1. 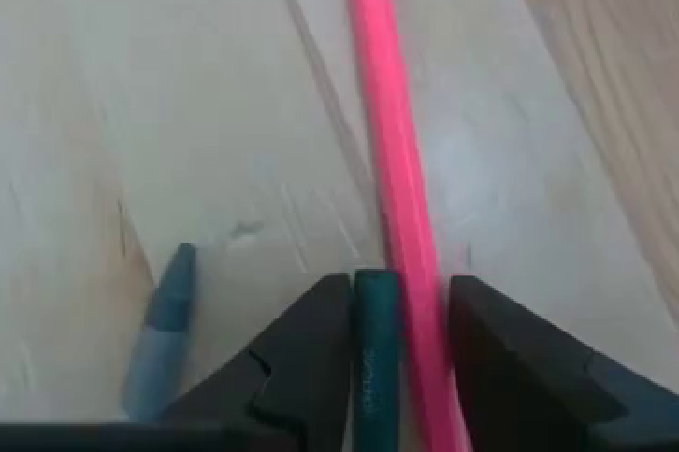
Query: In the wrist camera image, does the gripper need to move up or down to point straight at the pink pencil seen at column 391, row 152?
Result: Needs to go up.
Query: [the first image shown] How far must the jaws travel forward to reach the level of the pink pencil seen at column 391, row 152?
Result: Around 1 centimetre forward.
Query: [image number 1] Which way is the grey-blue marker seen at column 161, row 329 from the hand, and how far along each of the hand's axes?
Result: 4 centimetres to the left, 0 centimetres down and 1 centimetre back from the fingertips.
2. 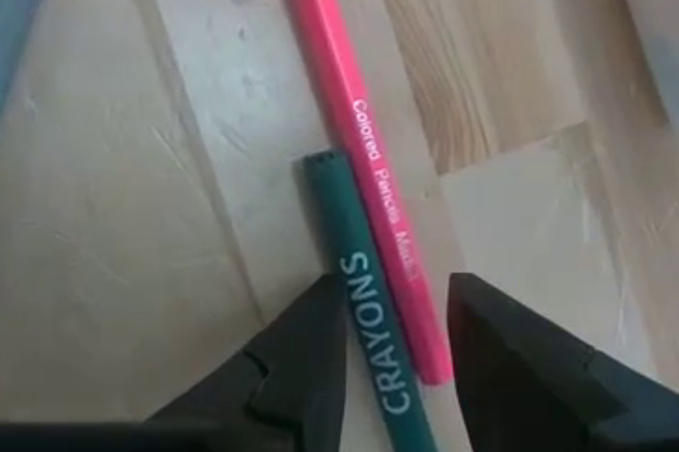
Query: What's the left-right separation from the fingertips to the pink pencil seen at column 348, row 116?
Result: About 1 centimetre to the left.
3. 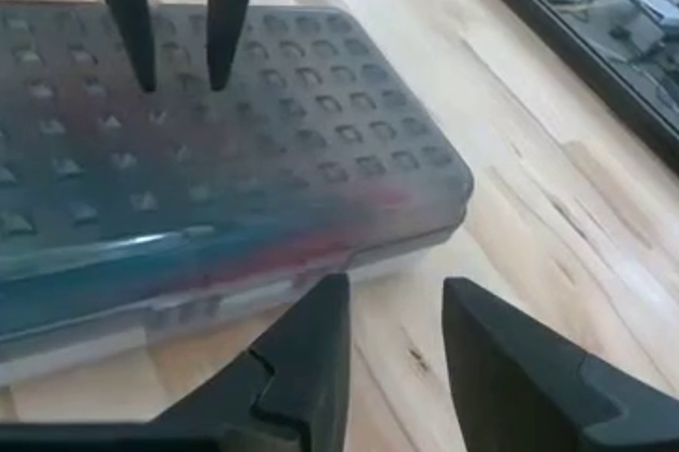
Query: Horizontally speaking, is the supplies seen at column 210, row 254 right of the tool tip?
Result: no
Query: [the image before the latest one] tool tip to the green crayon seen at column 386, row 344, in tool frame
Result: 0 centimetres to the left, 1 centimetre down and 0 centimetres forward in the hand's frame.
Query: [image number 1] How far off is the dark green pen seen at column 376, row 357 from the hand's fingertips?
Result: About 1 centimetre straight-line.
